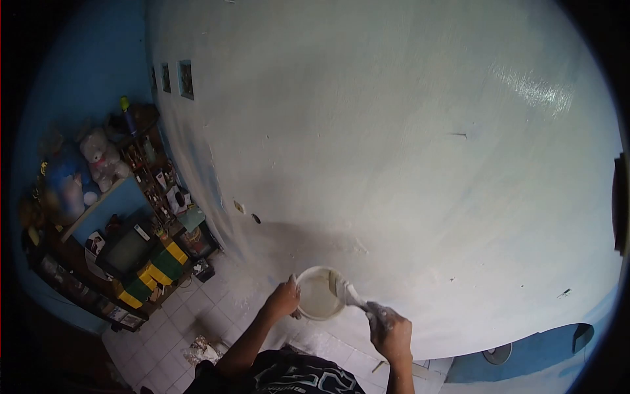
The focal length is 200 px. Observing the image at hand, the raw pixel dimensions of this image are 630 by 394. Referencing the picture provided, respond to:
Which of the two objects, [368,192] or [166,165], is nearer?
[368,192]

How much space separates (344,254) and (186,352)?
4.548 feet

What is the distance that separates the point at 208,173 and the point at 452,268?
3.981ft

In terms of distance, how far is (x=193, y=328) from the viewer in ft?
4.968

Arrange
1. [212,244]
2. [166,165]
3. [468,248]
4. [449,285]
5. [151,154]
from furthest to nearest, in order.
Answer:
[212,244] > [166,165] > [151,154] > [449,285] > [468,248]

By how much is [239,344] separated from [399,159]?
511 millimetres

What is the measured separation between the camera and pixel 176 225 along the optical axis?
5.091 feet

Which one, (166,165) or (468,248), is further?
(166,165)

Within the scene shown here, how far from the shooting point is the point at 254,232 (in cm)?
110.4

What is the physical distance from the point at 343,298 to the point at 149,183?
1761mm

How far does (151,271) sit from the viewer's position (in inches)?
50.81

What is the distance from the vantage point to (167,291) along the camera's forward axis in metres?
1.637

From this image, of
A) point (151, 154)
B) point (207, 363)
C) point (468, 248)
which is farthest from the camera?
point (151, 154)

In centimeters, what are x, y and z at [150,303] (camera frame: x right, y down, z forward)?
(-181.7, 105.6, 138.3)

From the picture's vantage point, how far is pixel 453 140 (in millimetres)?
289

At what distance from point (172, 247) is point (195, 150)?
45.32 inches

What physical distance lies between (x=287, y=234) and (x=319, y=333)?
1.494 meters

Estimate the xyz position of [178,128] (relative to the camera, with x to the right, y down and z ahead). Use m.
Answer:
(-0.857, -0.464, 0.944)

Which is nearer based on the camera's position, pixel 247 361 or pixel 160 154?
pixel 247 361

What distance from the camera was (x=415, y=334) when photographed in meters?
0.771

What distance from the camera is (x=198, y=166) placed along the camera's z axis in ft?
3.523

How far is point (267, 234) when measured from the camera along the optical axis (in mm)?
1003

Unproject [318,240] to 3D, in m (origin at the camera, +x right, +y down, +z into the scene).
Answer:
(-0.006, 0.135, 0.747)
